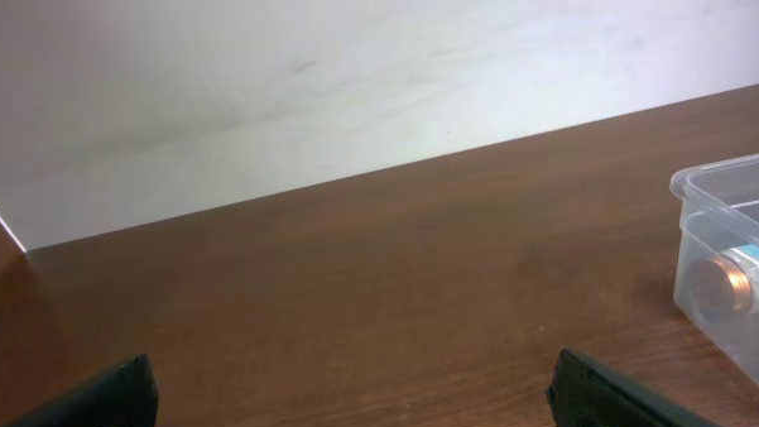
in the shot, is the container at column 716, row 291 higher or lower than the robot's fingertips higher
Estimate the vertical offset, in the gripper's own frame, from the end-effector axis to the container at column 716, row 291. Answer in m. down: 0.071 m
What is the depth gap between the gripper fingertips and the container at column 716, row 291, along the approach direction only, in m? ~0.136 m
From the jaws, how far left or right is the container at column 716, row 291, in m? right: 0.220 m
